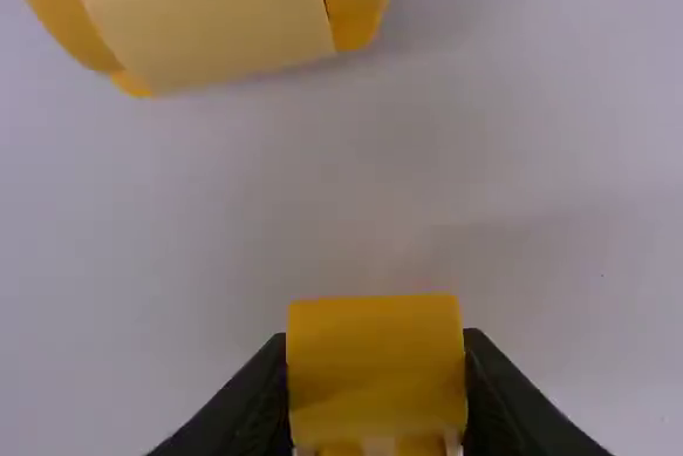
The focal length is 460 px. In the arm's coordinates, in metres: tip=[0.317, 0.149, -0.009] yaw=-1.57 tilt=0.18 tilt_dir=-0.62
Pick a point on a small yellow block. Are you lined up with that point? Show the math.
Small yellow block: pixel (375, 360)
Going straight down, the gripper lands at: (379, 356)
Error right in the picture ≈ -0.002 m
Error up in the picture ≈ 0.008 m
Picture right, in the arm's axes = (cos(yaw), sin(yaw)) = (cos(-1.57), sin(-1.57)) = (0.001, -1.000)
Picture up, in the arm's axes = (-sin(yaw), cos(yaw)) = (1.000, 0.001)
Move = error right × picture right + error up × picture up = -0.002 × (0.001, -1.000) + 0.008 × (1.000, 0.001) = (0.008, 0.002) m
Target = tip + move = (0.317, 0.149) + (0.008, 0.002) = (0.325, 0.151) m
Length of the move = √(0.008² + 0.002²) = 0.008 m
Lined up (within 0.02 m)? 0.008 < 0.02, so yes
